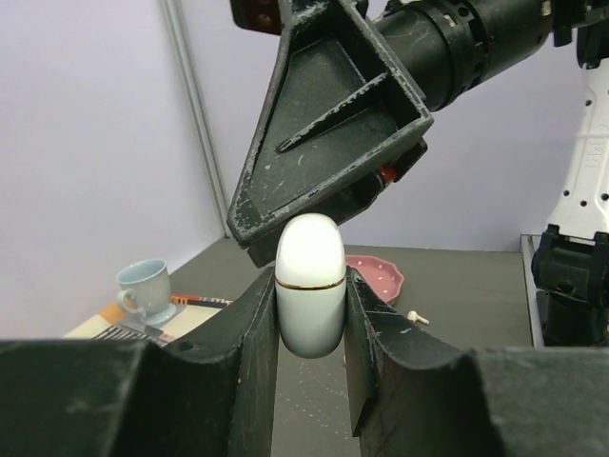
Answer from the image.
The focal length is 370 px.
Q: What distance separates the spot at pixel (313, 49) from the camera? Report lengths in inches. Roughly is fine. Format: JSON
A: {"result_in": 6}
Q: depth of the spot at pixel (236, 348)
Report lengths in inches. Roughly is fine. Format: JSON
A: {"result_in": 3}
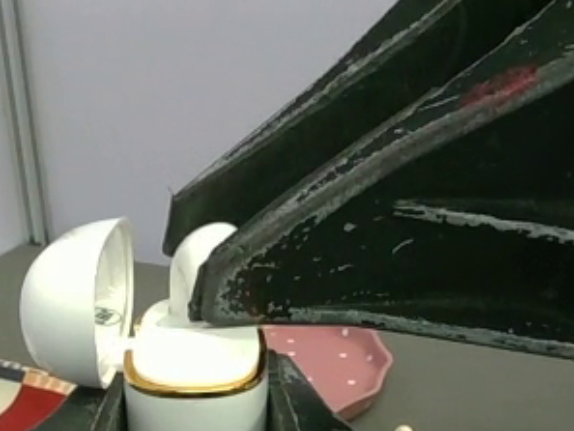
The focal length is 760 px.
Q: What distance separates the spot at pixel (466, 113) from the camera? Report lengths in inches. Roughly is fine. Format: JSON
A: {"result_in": 5}
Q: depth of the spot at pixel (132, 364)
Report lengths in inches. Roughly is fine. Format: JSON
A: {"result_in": 4}
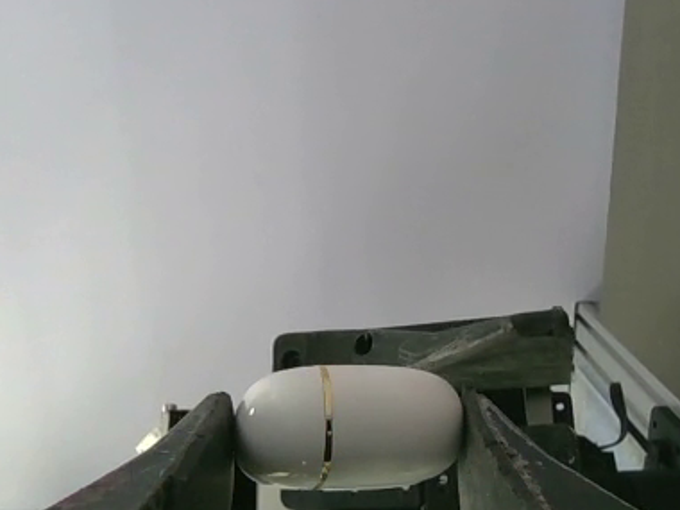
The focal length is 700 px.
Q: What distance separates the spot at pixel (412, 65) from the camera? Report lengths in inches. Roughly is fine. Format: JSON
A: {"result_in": 26}
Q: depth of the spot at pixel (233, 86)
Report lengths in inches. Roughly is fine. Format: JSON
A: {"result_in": 26}
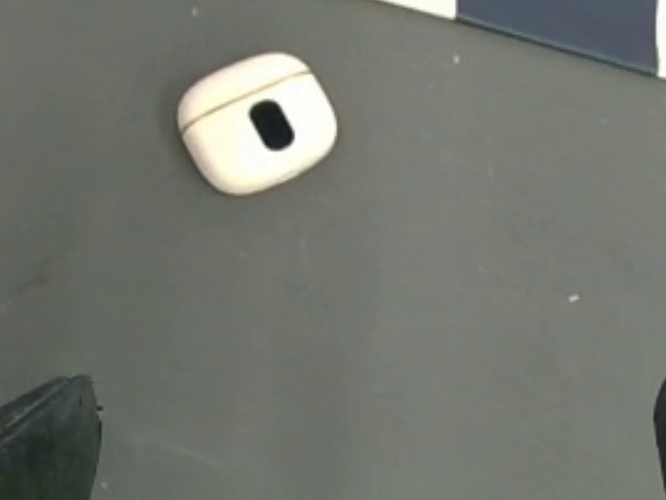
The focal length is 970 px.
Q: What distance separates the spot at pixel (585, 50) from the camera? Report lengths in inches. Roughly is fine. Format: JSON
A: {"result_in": 16}
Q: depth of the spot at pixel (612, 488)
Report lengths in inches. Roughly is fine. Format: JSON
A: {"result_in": 14}
